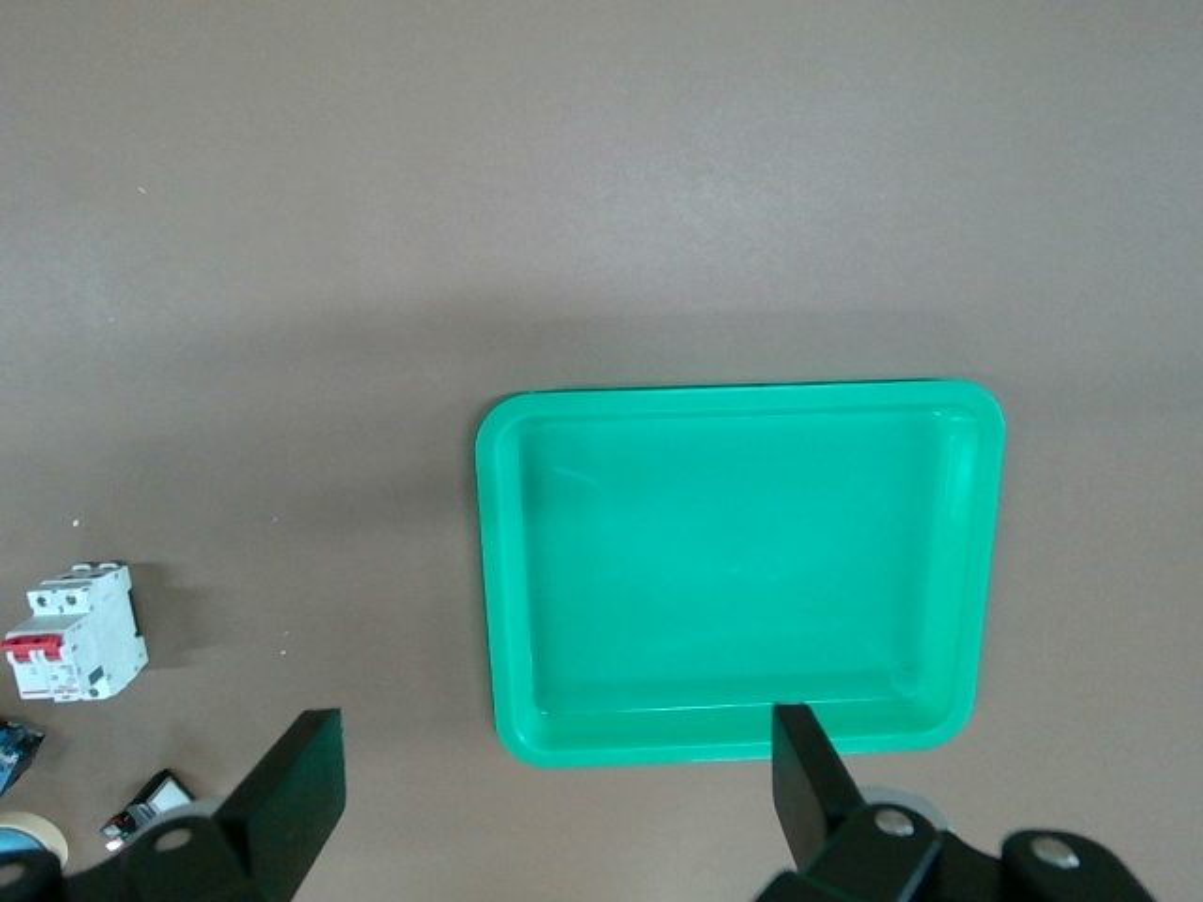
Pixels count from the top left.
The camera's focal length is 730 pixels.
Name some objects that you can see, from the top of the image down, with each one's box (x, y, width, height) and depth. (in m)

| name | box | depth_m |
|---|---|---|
| green plastic tray | [477, 381, 527, 386] | 0.498 |
| white circuit breaker | [2, 562, 146, 141] | 0.440 |

